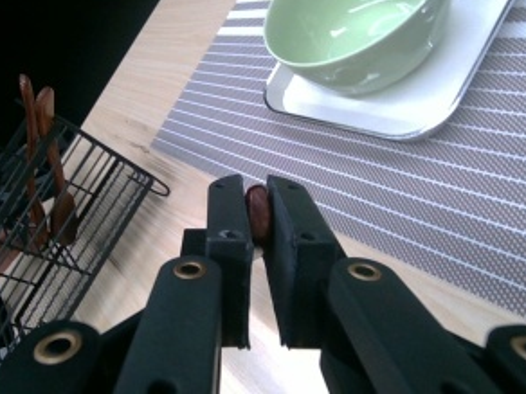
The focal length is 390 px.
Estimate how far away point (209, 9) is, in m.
0.50
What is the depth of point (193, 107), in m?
0.42
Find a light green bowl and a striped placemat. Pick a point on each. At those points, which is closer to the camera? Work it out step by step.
Light green bowl: pixel (355, 18), depth ≈ 30.1 cm
Striped placemat: pixel (471, 200), depth ≈ 21.1 cm
Compare the depths: 21.1 < 30.1
Closer to the camera: striped placemat
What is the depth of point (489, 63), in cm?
23.7
